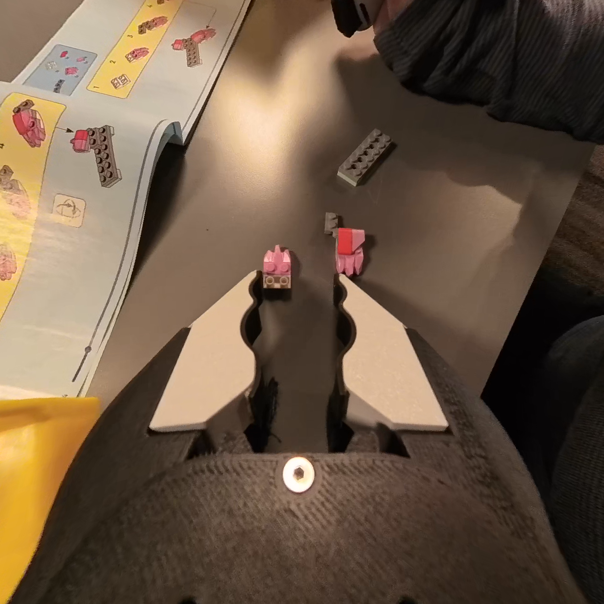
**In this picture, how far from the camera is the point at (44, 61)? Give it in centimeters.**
It's about 18.5 cm away.

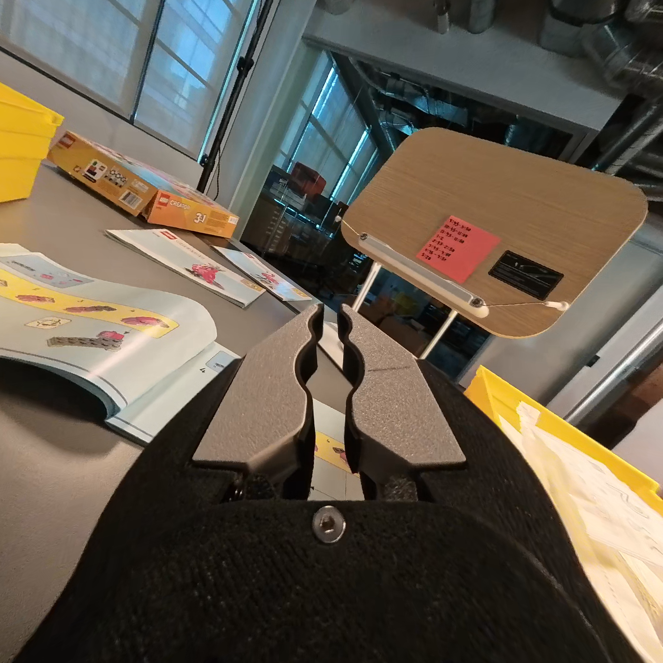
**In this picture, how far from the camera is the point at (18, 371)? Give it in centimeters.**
It's about 15.3 cm away.

